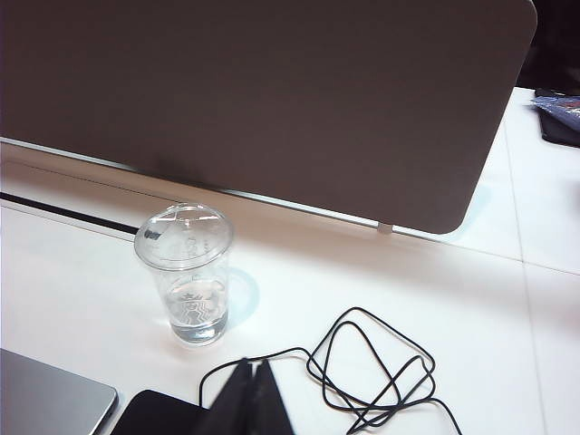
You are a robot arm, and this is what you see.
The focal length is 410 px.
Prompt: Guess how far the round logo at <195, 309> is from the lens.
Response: 42.9 cm.

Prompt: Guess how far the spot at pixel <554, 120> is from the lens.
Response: 94.0 cm.

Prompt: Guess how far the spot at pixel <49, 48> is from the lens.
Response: 61.6 cm.

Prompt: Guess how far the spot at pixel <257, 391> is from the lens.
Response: 9.0 cm.

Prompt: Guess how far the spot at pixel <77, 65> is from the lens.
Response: 62.0 cm.

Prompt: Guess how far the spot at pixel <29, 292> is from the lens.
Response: 53.4 cm.

